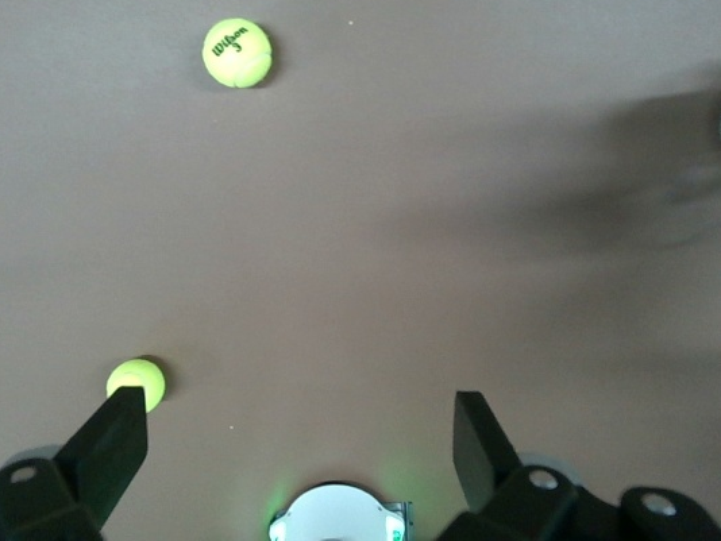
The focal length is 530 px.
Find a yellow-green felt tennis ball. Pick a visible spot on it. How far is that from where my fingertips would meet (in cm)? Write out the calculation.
Where the fingertips would meet: at (300, 420), depth ~ 16.4 cm
Yellow-green felt tennis ball: at (142, 373), depth ~ 63.1 cm
Ahead = object depth - fingertip depth = 63.1 - 16.4 = 46.7 cm
Right of the fingertips ~ -22.1 cm
Down from the fingertips ~ 12.0 cm
Straight-line distance = sqrt(ahead**2 + right**2 + down**2) = sqrt(46.7**2 + (-22.1)**2 + 12.0**2) = 53.0 cm
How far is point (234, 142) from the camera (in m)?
0.595
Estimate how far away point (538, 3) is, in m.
0.553
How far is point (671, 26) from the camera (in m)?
0.559
